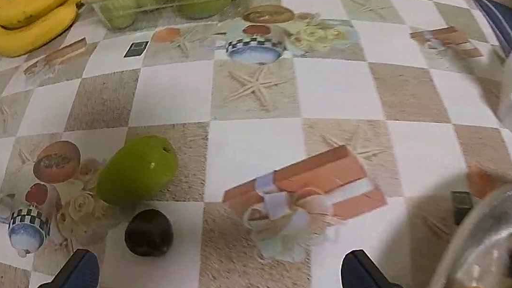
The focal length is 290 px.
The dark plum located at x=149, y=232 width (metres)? 0.029 metres
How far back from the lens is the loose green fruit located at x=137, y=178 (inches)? 6.6 inches
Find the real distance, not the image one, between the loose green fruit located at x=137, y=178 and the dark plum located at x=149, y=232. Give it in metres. 0.033 metres
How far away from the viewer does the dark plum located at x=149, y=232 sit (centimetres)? 16.0 centimetres
